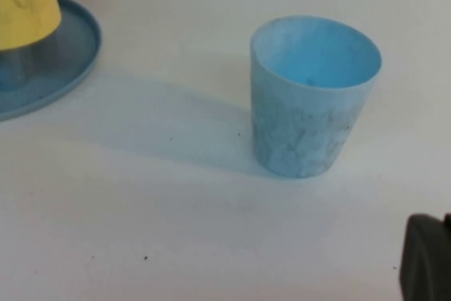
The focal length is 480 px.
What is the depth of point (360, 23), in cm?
50.5
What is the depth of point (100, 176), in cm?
31.4
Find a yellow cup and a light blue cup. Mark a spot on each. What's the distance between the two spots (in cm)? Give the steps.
Yellow cup: at (27, 9), depth ≈ 30.3 cm
Light blue cup: at (315, 67), depth ≈ 33.8 cm
Offset in the image plane ≈ 18.7 cm
Depth offset = 33.8 - 30.3 = 3.5 cm
Distance = √(offset in the image plane² + depth offset²) = √(18.7² + 3.5²) = 19.0 cm
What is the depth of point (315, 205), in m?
0.316
